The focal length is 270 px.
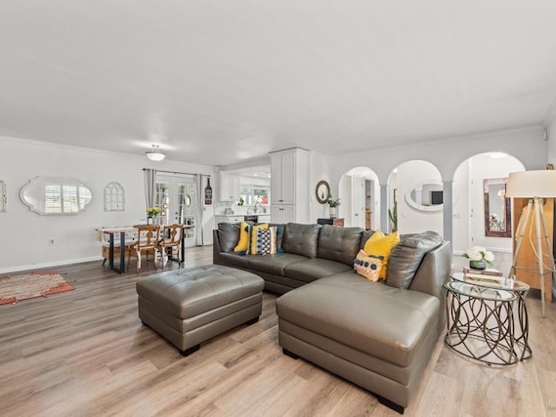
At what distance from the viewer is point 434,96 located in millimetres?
3209

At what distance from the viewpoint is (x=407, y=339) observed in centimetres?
157

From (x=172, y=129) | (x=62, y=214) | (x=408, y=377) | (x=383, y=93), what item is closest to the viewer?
(x=408, y=377)

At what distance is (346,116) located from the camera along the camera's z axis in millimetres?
3916

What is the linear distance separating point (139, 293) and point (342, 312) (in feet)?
6.38

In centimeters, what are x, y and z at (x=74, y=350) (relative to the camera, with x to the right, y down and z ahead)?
(-170, 119, 222)

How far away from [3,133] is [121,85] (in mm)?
3521

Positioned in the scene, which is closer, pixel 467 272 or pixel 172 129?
pixel 467 272

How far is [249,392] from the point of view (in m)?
1.75

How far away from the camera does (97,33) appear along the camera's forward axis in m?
1.93

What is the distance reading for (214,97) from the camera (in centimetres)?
313

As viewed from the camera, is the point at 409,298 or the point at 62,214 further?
the point at 62,214

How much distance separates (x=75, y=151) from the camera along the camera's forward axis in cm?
558

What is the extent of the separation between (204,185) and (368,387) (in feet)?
23.9

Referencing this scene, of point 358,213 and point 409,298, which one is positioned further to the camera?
point 358,213

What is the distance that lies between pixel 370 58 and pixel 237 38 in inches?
45.1

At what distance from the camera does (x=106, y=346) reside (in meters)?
2.28

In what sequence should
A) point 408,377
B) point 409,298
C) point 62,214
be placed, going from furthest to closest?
point 62,214
point 409,298
point 408,377

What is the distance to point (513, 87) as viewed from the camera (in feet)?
9.87

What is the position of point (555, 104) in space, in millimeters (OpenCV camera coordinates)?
(3394, -1280, 3435)

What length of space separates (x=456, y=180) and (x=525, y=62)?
16.6 feet

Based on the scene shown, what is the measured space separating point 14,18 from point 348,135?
439 cm

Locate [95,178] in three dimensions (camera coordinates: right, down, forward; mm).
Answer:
(-4043, -669, 5880)
